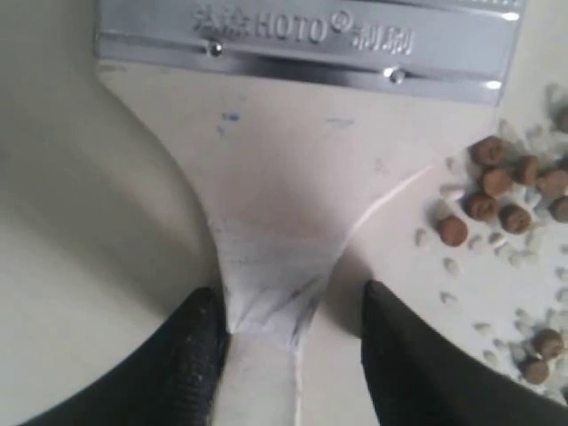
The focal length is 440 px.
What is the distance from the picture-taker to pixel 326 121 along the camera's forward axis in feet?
0.325

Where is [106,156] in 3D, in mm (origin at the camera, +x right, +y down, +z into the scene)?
(-46, -10, 115)

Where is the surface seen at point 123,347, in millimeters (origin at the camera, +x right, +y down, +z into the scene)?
(-46, 44, 128)

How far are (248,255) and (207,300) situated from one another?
0.015 metres

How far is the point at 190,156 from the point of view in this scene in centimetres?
10.3

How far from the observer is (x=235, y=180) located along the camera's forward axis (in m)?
0.104

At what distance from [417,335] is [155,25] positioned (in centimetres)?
8.4

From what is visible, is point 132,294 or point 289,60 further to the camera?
point 132,294

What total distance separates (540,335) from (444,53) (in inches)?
3.25

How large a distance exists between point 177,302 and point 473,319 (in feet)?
0.269

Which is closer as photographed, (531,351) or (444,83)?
(444,83)

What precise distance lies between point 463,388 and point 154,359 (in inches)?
2.10

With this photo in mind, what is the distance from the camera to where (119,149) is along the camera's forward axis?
0.375 ft

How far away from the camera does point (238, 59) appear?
9.4cm

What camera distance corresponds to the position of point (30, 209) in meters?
0.119

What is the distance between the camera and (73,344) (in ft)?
0.420

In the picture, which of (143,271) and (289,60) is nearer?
(289,60)

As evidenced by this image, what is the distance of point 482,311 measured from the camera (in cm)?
12.0

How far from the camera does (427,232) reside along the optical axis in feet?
0.377

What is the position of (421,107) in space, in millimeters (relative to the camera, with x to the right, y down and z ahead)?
(31, -20, 98)
